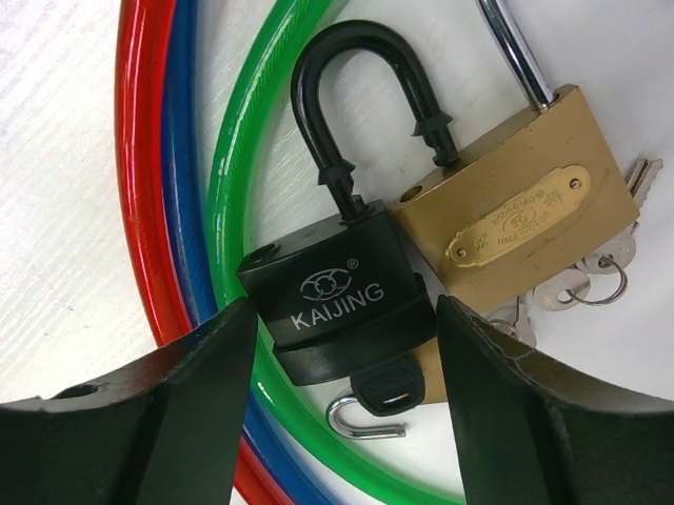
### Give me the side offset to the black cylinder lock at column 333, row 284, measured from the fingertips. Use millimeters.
Left: 4 millimeters.

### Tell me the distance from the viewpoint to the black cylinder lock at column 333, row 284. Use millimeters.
About 144 millimeters.

